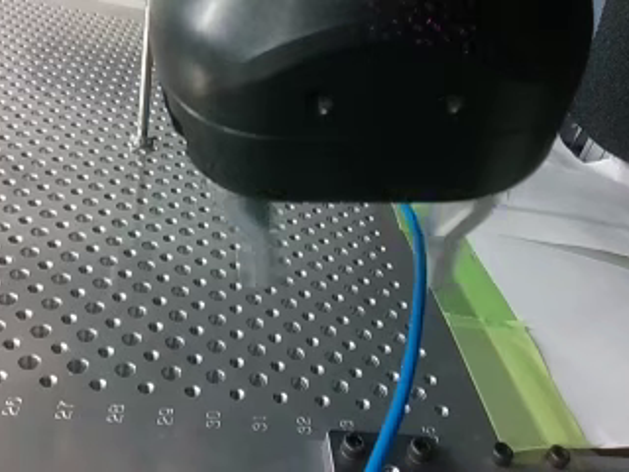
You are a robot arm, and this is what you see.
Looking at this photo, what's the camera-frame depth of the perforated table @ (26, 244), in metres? Approximately 0.321 metres.
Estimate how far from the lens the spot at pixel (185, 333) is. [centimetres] Approximately 29.2 centimetres.
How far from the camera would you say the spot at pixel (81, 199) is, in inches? Approximately 14.6 inches.
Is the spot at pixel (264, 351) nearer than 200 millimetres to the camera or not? No.
